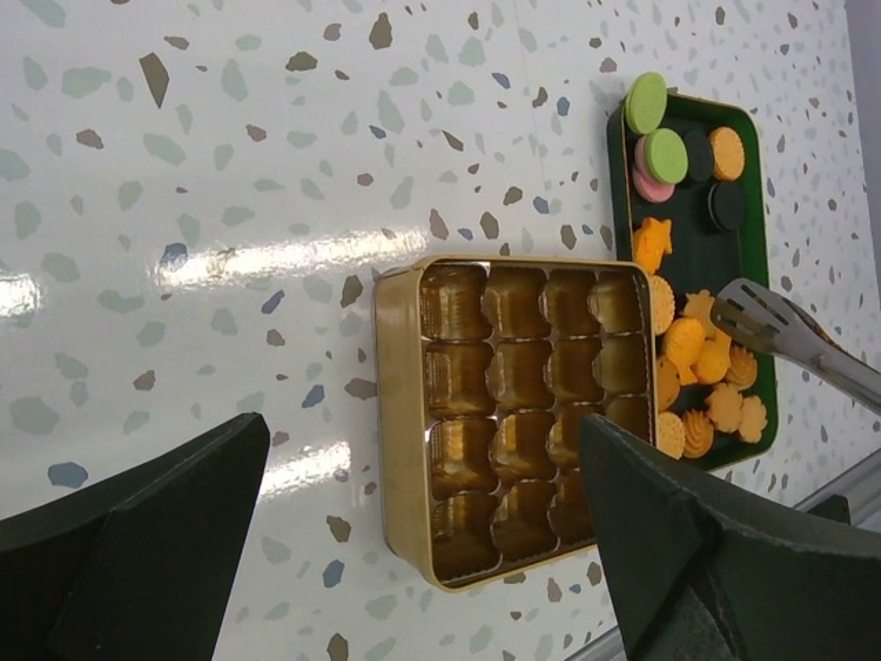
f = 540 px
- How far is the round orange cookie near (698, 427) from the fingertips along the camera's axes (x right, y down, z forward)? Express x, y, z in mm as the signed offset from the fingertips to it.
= (217, 53, 299)
